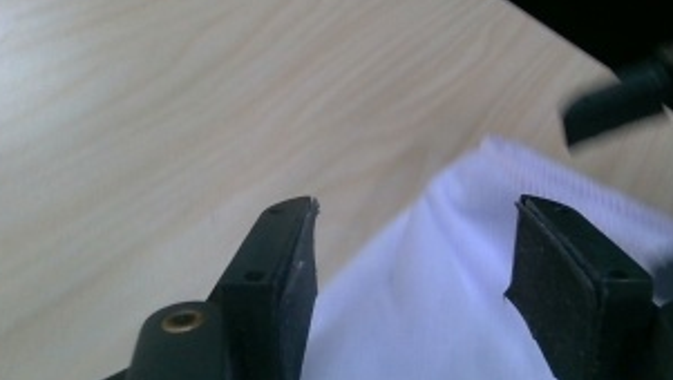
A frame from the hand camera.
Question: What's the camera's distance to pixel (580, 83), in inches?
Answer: 13.1 inches

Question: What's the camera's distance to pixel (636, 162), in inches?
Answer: 11.5 inches

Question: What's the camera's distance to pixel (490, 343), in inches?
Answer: 7.8 inches

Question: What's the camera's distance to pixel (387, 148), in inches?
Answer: 9.9 inches

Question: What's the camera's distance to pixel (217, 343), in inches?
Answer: 2.5 inches

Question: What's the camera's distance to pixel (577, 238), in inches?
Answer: 3.2 inches

